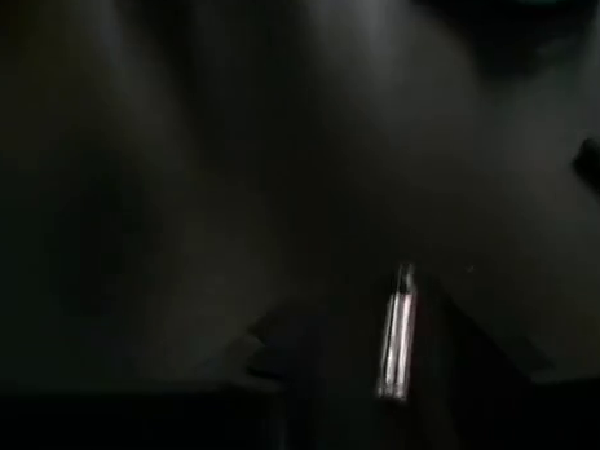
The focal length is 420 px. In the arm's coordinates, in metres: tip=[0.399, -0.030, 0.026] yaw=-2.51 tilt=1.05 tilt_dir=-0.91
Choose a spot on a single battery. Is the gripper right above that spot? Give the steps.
Single battery: at (397, 332)
Going straight down, the gripper lands at: (370, 344)
Offset right in the image ≈ 0.008 m
Offset up in the image ≈ 0.003 m
Image right, in the arm's axes = (cos(yaw), sin(yaw)) = (cos(-2.51), sin(-2.51)) = (-0.807, -0.590)
Image up, in the arm's axes = (-sin(yaw), cos(yaw)) = (0.590, -0.807)
Move = offset right × image right + offset up × image up = 0.008 × (-0.807, -0.590) + 0.003 × (0.590, -0.807) = (-0.005, -0.007) m
Goal = tip + move = (0.399, -0.030) + (-0.005, -0.007) = (0.394, -0.037) m
Length of the move = √((-0.005)² + (-0.007)²) = 0.009 m
Lined up (within 0.02 m)? 0.009 < 0.02, so yes
